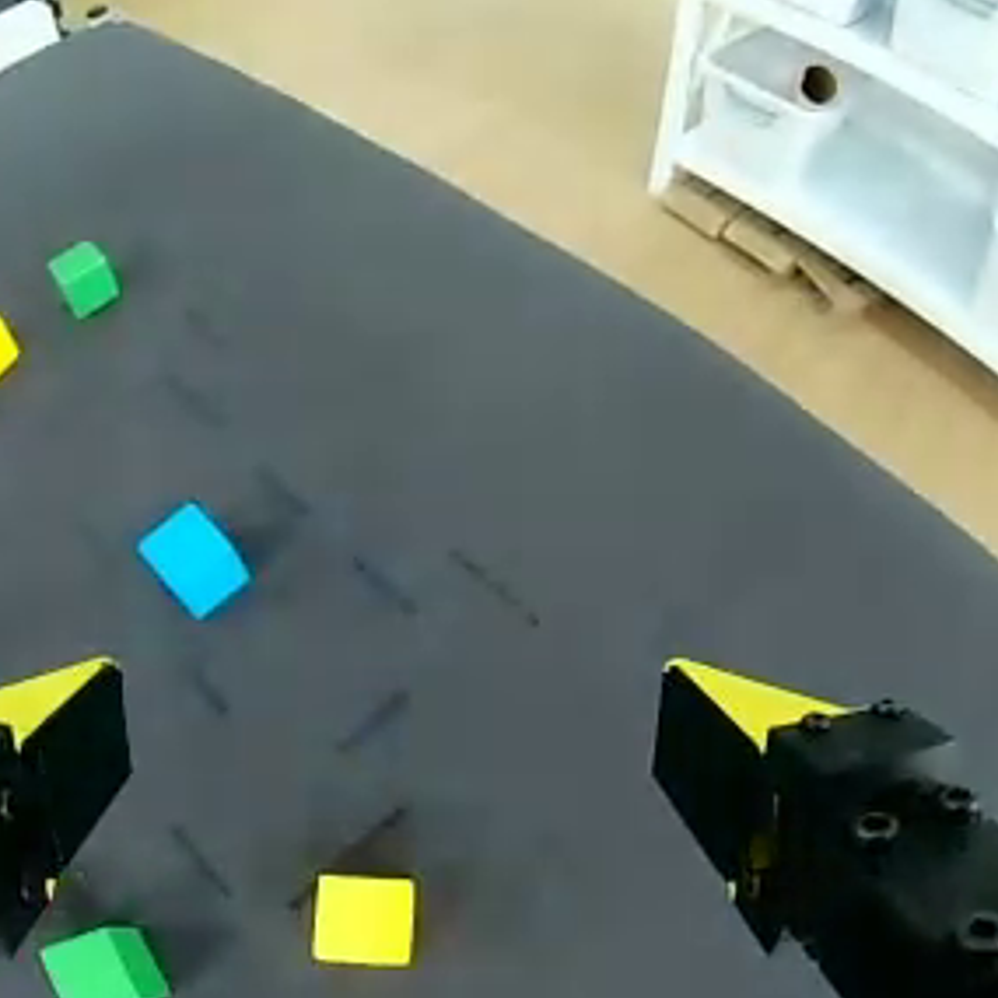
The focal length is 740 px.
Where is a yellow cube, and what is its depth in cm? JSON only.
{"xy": [365, 915], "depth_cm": 19.5}
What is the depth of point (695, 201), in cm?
152.0
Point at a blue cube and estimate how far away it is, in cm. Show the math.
Location: (190, 555)
Edges: (159, 523), (233, 597)
Apparent size = √((233 − 159)² + (597 − 523)²) = 105 px
Physical size ≈ 4.3 cm
Distance from the camera = focal length × physical size / apparent size = 740 × 4.3 / 105 = 30.3 cm
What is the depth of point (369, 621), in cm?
29.2
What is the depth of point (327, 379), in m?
0.37
